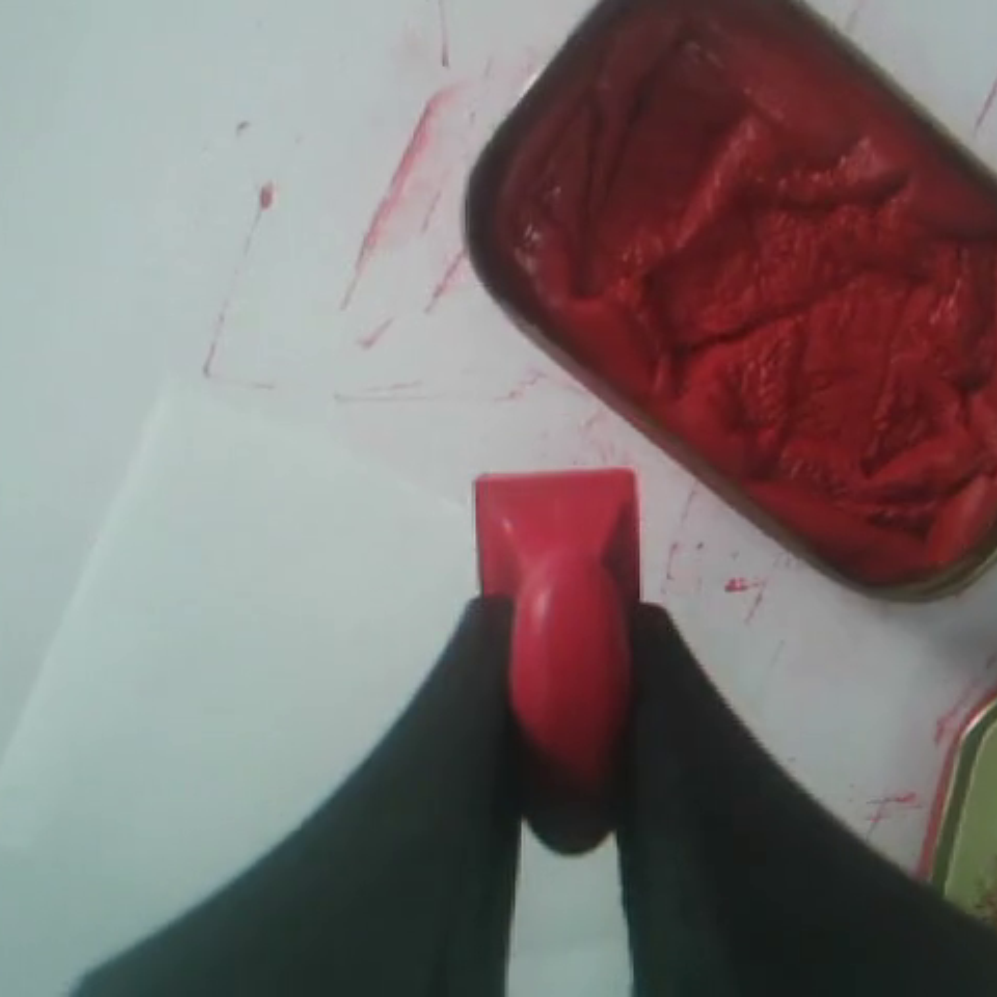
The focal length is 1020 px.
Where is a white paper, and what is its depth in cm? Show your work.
Location: (233, 605)
Endpoints: (125, 881), (342, 448)
Apparent size = √((342 − 125)² + (881 − 448)²) = 484 px
Real size ≈ 10.4 cm
Distance = focal length × real size ÷ apparent size = 1020 × 10.4 ÷ 484 = 21.9 cm
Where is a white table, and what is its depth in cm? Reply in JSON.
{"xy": [401, 187], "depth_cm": 22.5}
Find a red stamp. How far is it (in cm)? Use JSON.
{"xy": [561, 543], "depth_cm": 10.9}
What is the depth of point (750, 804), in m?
0.08
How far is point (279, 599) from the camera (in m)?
0.22
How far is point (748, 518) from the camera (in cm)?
21.7
